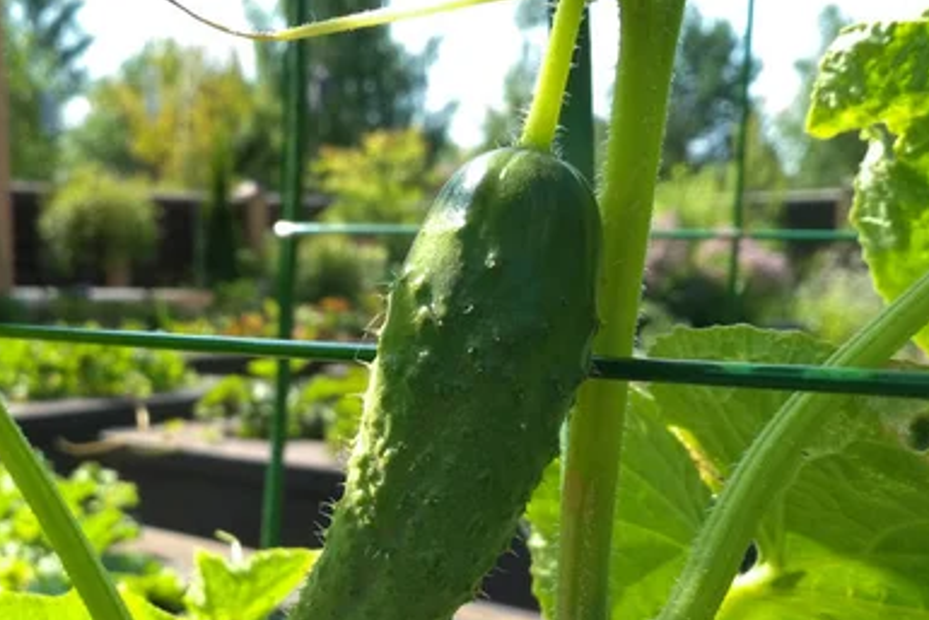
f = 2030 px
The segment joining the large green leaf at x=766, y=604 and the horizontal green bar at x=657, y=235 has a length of 14.7 cm.
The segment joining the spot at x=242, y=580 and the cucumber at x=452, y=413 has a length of 17.2 cm.
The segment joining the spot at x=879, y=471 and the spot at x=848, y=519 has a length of 1.4 cm.
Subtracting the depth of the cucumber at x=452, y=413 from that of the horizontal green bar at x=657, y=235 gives 19.3 cm.
